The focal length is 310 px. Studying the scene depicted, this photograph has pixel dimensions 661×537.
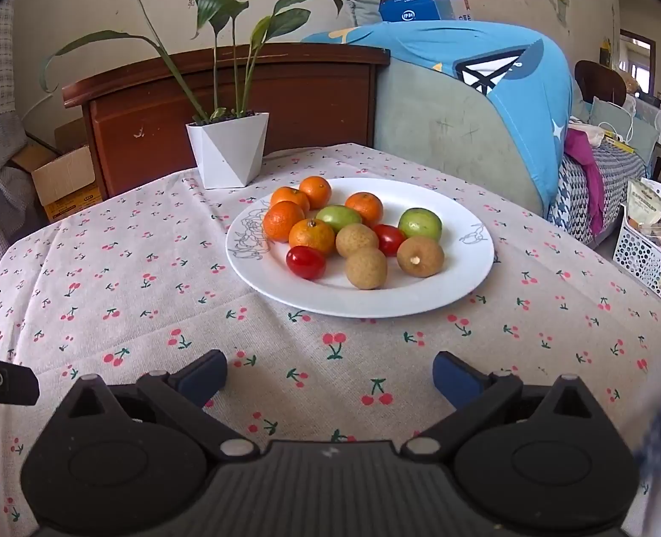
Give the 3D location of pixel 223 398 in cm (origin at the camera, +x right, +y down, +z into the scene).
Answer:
(-5.2, 6.2, 13.8)

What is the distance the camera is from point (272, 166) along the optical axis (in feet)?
1.423

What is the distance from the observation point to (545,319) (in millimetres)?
178

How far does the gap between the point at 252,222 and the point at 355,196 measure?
8.8 centimetres

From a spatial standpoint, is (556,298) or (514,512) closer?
(514,512)

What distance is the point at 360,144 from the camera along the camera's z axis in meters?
0.540

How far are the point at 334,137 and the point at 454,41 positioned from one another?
25.8cm

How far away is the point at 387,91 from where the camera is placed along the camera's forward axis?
487 millimetres

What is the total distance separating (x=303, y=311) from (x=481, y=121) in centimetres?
35.7

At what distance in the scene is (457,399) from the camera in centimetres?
10.7

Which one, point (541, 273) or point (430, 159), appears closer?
point (541, 273)

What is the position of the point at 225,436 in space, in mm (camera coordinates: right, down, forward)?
(-23, 37, 59)

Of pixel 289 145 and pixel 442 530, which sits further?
pixel 289 145

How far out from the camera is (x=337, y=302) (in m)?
0.177

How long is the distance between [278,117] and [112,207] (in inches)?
10.74

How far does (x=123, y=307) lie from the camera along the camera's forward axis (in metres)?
0.187

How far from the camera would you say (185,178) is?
1.315ft

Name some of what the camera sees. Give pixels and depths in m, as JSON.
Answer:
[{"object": "white plate", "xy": [461, 275], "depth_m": 0.193}, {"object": "fruits", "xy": [355, 237], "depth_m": 0.205}]
